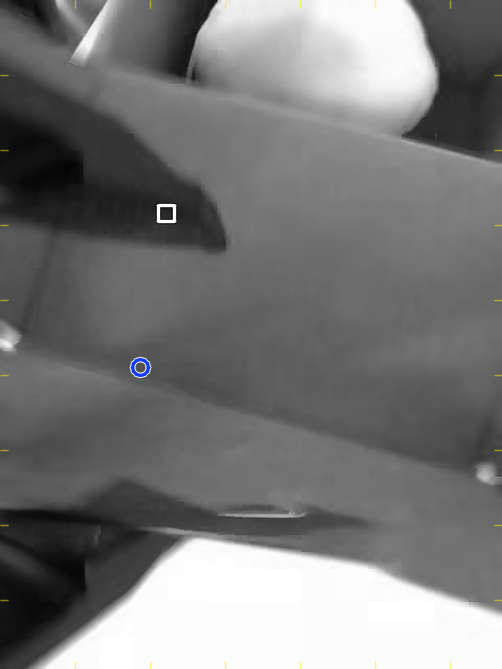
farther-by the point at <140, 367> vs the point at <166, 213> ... 5 cm
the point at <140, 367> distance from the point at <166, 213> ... 6 cm
